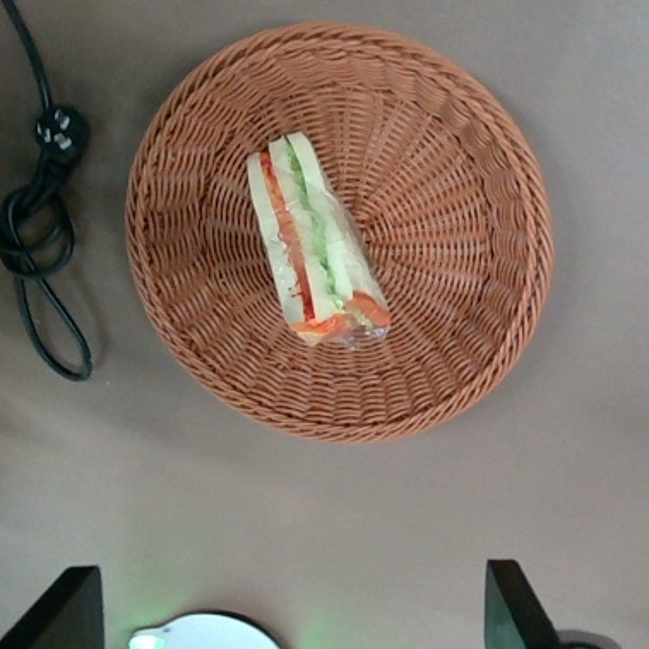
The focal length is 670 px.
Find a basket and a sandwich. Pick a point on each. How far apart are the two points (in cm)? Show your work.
Basket: pixel (459, 161), depth ≈ 45.9 cm
Sandwich: pixel (315, 245), depth ≈ 40.4 cm
Gap across the image ≈ 11.3 cm
Depth gap = 45.9 - 40.4 = 5.5 cm
Straight-line distance = √(gap across the image² + depth gap²) = √(11.3² + 5.5²) = 12.6 cm
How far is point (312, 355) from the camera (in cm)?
52.7
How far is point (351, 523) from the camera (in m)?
0.602
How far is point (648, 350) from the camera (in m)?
0.509
